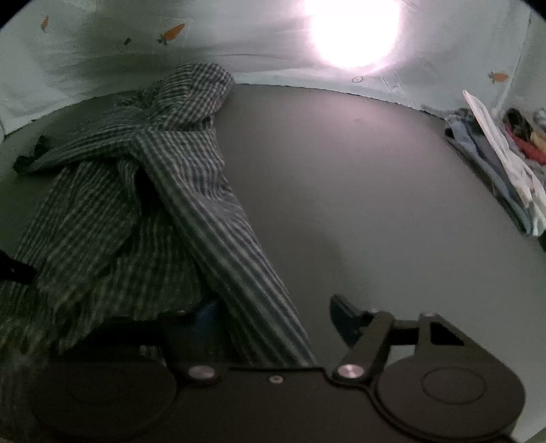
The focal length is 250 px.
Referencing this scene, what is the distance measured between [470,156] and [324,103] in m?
0.307

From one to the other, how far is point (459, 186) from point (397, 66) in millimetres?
343

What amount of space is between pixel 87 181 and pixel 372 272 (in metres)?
0.335

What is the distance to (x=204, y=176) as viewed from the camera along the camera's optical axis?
24.1cm

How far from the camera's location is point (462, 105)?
1.543 ft

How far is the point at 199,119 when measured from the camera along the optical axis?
30.5 centimetres

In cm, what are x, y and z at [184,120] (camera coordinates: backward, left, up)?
(-28.4, 12.0, 14.9)

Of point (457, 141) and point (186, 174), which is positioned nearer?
point (186, 174)

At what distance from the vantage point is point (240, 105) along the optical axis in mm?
405

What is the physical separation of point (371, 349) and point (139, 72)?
72.0cm

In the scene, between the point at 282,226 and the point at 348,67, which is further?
the point at 348,67

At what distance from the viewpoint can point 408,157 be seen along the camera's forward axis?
0.340 metres

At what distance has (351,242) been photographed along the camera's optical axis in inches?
9.26

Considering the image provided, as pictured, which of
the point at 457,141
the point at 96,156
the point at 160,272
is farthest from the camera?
the point at 457,141

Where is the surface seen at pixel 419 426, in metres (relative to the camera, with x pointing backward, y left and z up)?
(-0.033, -0.028, -0.037)

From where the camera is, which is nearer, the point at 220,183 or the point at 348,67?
the point at 220,183

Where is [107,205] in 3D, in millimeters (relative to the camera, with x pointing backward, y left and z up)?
(-228, 185, 34)

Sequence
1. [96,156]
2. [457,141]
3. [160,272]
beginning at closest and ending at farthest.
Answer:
[160,272] → [96,156] → [457,141]

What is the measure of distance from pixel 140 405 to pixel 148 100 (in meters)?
0.482

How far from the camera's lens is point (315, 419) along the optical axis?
0.040 metres

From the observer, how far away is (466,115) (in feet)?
1.262

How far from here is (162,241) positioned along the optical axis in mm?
206

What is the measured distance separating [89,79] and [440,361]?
0.849 metres
